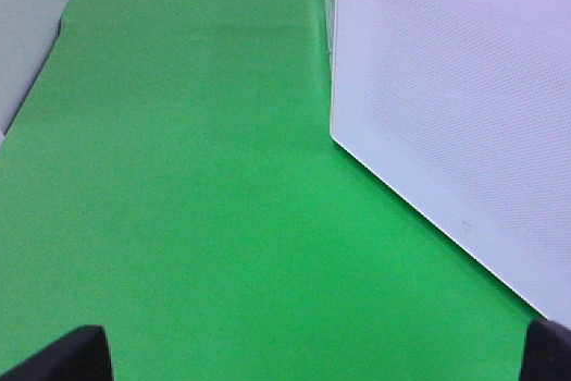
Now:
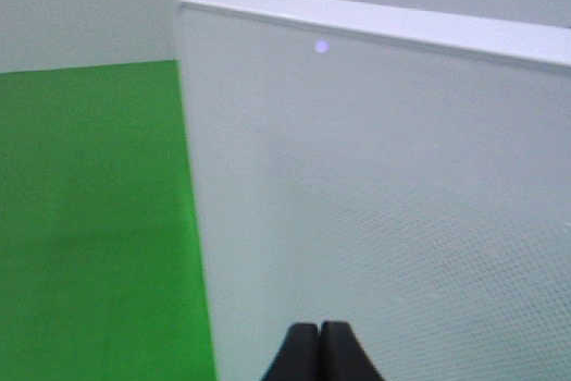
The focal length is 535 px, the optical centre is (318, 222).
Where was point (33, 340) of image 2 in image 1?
[210, 89]
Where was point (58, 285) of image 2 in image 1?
[223, 58]
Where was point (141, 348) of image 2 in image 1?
[280, 106]
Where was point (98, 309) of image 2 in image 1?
[251, 77]
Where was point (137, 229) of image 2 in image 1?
[278, 26]
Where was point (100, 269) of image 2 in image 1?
[252, 51]
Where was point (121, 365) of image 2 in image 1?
[267, 112]
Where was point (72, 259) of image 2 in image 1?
[232, 41]
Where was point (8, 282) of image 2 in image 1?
[190, 50]
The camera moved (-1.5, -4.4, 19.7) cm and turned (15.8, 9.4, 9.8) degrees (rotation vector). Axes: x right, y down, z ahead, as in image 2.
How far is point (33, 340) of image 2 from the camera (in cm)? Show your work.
Same point in image 1: (210, 89)
Lens distortion: small
Corrected for the turn = (210, 89) rotated by (-15.8, -9.4, -9.8) degrees = (109, 264)
Disparity in x = 109 - 33 = 76 px
Pixels from centre = 109 - 318 = -209 px
Depth = (focal length * move right - pixels from centre * move ahead) / disparity = (535 * (-1.5) - (-209) * 19.7) / 76 = (-802.5 - (-4117.3)) / 76 = 3314.8 / 76 = 43.6 cm
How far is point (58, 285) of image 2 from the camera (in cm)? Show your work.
Same point in image 1: (223, 58)
Lens distortion: small
Corrected for the turn = (223, 58) rotated by (-15.8, -9.4, -9.8) degrees = (120, 232)
Disparity in x = 120 - 58 = 62 px
Pixels from centre = 120 - 318 = -198 px
Depth = (focal length * move right - pixels from centre * move ahead) / disparity = (535 * (-1.5) - (-198) * 19.7) / 62 = (-802.5 - (-3900.6)) / 62 = 3098.1 / 62 = 50.0 cm
